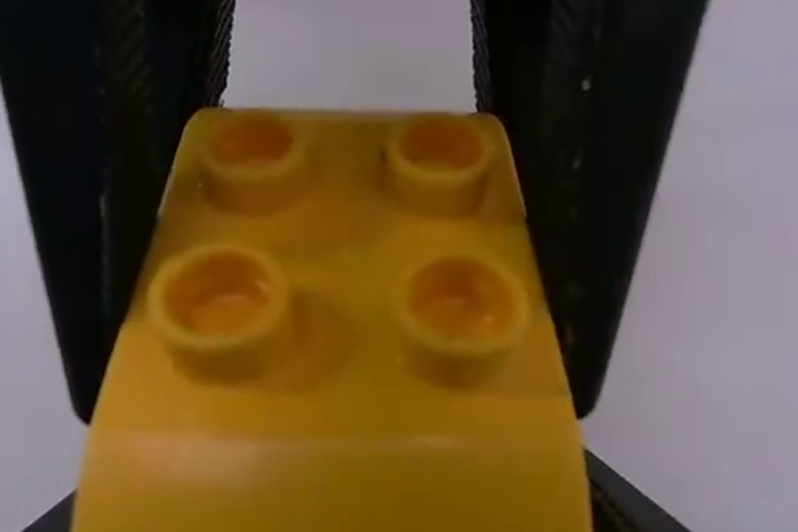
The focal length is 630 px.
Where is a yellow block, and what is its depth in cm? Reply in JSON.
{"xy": [337, 438], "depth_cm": 5.5}
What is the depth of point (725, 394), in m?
0.117
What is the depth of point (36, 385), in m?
0.117
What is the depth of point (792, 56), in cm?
19.8
